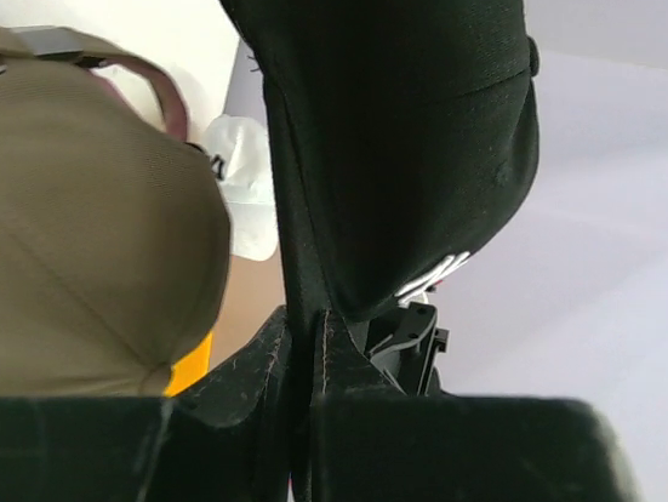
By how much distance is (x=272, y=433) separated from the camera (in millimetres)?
77

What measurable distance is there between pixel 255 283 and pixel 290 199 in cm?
69.6

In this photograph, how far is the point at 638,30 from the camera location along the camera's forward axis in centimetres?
72.6

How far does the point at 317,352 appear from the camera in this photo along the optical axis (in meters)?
0.10

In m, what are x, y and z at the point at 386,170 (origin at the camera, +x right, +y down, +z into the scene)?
(0.014, -0.022, 0.133)

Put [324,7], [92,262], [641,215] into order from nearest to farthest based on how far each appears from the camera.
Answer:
[324,7] → [92,262] → [641,215]

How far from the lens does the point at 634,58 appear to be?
0.73 meters

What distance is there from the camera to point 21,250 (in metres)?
0.15

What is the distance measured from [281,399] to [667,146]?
82.4 cm

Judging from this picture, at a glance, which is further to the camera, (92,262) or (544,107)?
(544,107)

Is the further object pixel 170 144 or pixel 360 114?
pixel 170 144

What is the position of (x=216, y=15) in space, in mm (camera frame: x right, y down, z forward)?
(-167, -335, 679)

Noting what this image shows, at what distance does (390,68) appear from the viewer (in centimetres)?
12.2

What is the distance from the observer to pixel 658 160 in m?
0.72

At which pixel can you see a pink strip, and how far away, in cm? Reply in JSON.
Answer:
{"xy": [160, 84], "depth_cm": 25.9}

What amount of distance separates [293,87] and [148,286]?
103mm

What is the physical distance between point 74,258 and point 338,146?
0.336 ft

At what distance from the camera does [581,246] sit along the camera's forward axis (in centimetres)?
72.9
